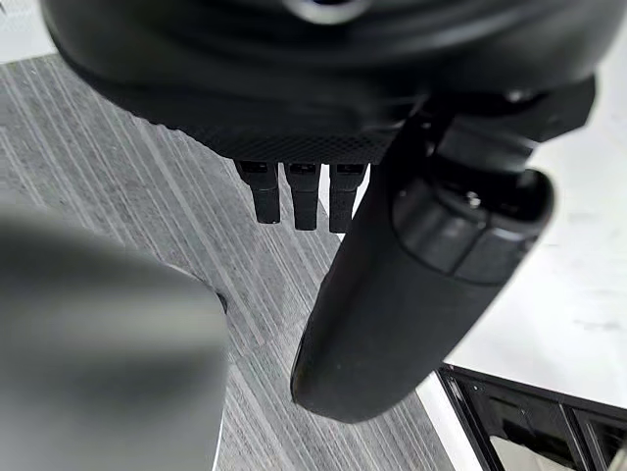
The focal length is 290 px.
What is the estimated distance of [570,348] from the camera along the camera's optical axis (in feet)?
1.151

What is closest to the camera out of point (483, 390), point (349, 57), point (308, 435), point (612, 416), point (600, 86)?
point (349, 57)

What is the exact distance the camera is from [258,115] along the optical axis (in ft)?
0.180

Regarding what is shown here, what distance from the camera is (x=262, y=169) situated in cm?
12.2

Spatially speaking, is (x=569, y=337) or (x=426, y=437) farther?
(x=426, y=437)

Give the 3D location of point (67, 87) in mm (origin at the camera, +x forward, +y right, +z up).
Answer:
(514, -466, 289)

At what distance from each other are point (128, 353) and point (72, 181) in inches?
21.72

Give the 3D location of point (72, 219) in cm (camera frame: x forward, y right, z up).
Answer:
(49.9, -43.7, 5.2)

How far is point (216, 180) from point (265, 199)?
1.672ft

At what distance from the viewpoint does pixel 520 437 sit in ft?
1.623

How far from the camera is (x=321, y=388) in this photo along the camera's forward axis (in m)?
0.062

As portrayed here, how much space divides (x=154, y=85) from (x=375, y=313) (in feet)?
0.174

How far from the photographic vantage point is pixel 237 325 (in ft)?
1.914

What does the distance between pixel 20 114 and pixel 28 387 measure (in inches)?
25.39

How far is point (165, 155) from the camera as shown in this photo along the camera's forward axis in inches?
22.32

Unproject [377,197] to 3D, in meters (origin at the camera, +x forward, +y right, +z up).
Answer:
(0.044, 0.007, 0.008)

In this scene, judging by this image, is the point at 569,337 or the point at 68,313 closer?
the point at 68,313

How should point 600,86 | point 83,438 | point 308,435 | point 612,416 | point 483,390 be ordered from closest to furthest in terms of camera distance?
point 83,438 < point 600,86 < point 612,416 < point 483,390 < point 308,435

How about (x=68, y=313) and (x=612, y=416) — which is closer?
(x=68, y=313)

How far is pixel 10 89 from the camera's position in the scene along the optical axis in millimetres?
481

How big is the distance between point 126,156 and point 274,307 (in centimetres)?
40.1

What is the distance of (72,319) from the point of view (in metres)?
0.110

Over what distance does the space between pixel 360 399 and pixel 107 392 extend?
0.332 feet
